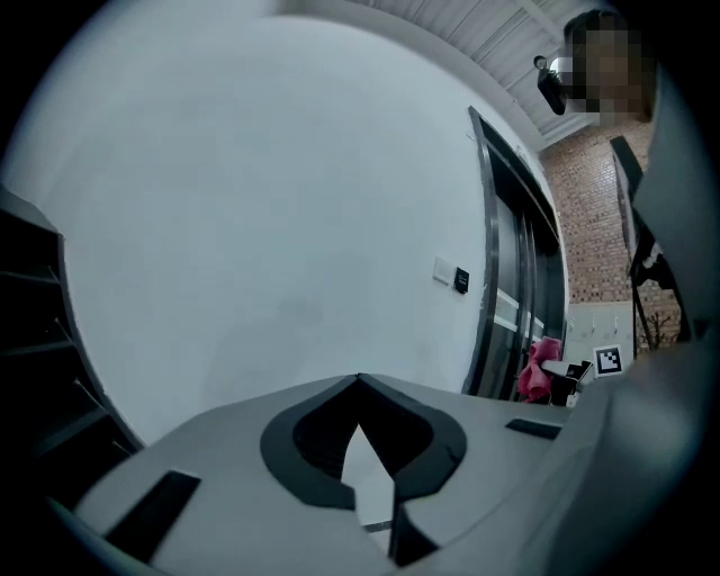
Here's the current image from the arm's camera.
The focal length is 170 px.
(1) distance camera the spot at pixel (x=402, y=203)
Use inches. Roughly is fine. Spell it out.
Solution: Twenty inches
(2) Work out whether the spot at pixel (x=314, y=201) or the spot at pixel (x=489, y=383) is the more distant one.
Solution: The spot at pixel (x=489, y=383)
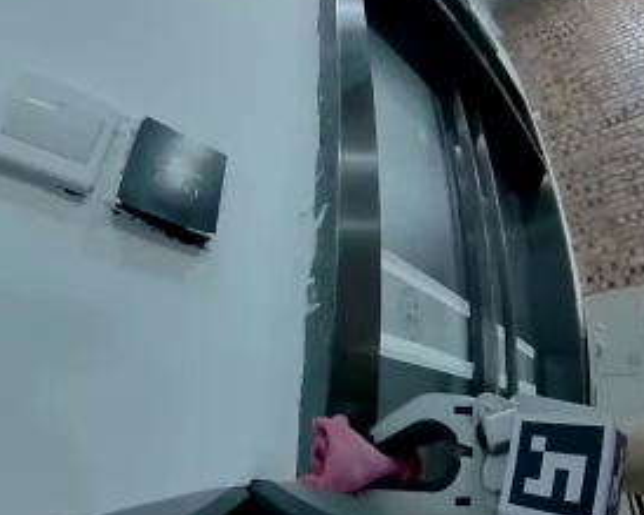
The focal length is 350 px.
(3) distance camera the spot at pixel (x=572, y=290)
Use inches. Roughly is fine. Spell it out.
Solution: Seventy inches
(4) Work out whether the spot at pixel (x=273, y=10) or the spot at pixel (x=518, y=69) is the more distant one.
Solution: The spot at pixel (x=518, y=69)
